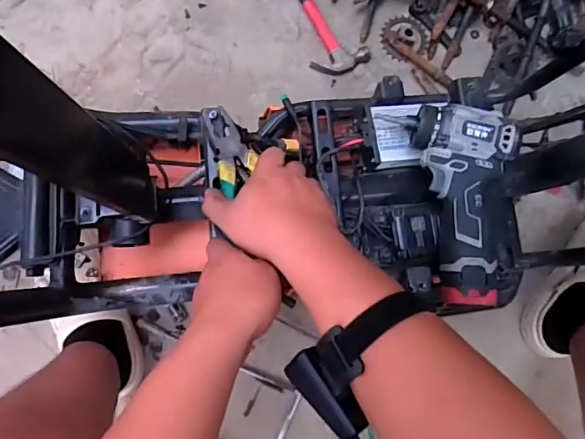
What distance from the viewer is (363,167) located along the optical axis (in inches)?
22.24

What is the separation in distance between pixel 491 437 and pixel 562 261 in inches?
12.71

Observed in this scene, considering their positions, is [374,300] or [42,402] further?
[42,402]

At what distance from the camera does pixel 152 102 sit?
822mm

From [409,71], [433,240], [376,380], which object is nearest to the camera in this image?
[376,380]

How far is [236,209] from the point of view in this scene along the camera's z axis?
0.441 meters

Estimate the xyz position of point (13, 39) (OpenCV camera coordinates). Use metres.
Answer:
(-0.481, -0.310, 0.790)

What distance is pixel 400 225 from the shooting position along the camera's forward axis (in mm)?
545

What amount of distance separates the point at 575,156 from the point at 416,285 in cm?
19.6

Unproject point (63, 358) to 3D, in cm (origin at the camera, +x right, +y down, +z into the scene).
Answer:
(-26.1, 15.8, 54.3)

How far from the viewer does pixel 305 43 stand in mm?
863

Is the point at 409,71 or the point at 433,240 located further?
the point at 409,71

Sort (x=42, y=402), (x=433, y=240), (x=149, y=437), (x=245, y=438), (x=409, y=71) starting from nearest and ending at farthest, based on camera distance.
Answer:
(x=149, y=437) → (x=42, y=402) → (x=433, y=240) → (x=245, y=438) → (x=409, y=71)

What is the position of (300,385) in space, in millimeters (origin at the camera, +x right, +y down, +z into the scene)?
(6, 128, 381)

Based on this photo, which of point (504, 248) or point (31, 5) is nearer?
point (504, 248)

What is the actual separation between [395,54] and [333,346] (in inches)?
27.01

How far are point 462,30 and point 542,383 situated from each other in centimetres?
64.6

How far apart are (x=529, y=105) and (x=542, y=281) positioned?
13.10 inches

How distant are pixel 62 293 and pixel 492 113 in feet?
1.556

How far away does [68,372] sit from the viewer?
0.515m

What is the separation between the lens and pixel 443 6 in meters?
0.870

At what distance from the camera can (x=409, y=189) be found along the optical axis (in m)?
0.576

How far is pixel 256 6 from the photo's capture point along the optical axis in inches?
33.68
